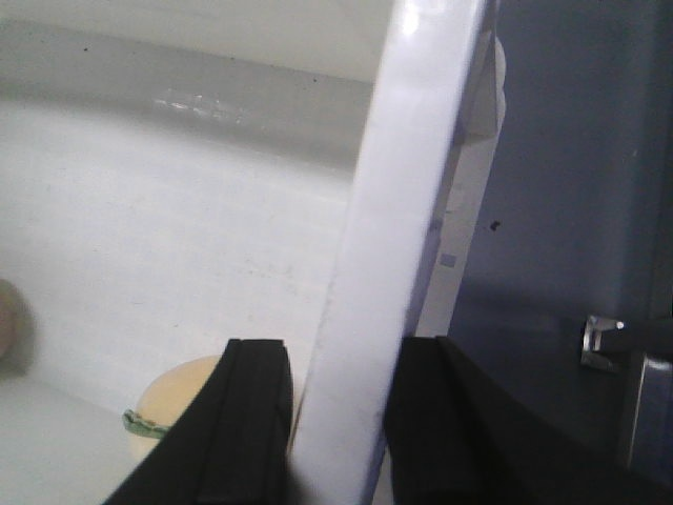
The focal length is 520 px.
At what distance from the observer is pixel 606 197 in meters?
1.096

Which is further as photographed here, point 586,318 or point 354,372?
point 586,318

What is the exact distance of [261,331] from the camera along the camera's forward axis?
12.85 inches

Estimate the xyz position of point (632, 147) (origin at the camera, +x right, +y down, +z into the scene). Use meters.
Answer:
(0.621, -0.184, 1.099)

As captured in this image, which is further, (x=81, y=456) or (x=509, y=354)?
(x=509, y=354)

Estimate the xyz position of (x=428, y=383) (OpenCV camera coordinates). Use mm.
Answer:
(17, 27, 96)

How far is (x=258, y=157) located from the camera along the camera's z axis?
13.24 inches

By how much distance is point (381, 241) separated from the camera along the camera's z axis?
0.300ft

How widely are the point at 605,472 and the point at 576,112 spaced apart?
119.0cm

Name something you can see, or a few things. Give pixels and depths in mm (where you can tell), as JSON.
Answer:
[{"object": "pinkish-brown toy", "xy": [5, 327]}, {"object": "yellow-orange plush toy", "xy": [174, 404], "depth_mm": 274}]

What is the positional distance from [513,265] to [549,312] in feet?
0.391

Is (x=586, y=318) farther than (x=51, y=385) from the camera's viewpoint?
Yes

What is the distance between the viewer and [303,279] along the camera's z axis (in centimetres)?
32.2

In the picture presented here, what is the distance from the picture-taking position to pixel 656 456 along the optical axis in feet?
3.083

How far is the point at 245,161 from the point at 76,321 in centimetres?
16.8

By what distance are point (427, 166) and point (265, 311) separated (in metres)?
0.251

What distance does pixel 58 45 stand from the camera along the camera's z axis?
0.383 metres

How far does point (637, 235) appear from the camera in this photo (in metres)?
1.086
